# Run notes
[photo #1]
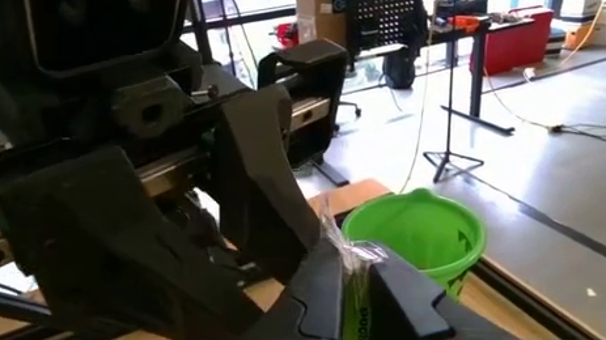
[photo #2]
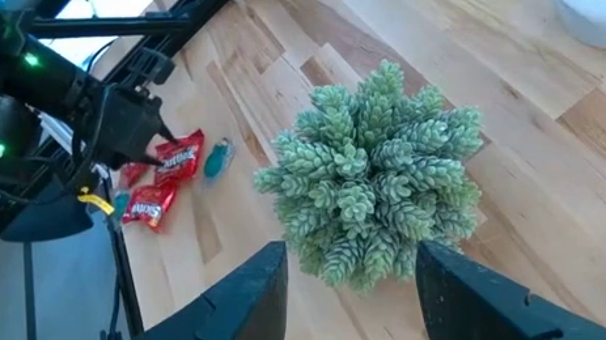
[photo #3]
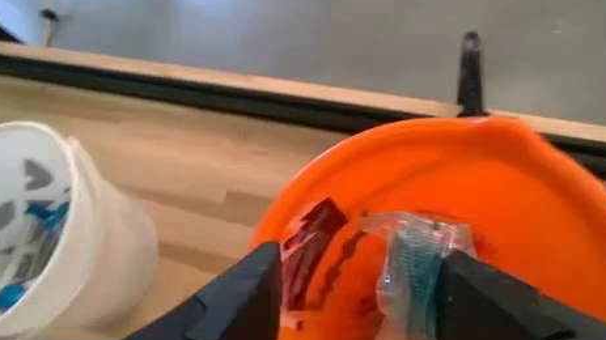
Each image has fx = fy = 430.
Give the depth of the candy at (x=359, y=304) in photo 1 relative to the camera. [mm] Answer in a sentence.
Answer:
It's roughly 89 millimetres from the lens.
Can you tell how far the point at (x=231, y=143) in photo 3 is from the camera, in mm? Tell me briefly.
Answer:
Maybe 389 millimetres.
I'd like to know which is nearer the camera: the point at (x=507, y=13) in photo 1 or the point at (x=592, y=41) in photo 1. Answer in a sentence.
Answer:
The point at (x=507, y=13) in photo 1 is in front.
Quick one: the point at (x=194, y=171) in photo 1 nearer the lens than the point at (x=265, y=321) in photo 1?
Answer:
No.
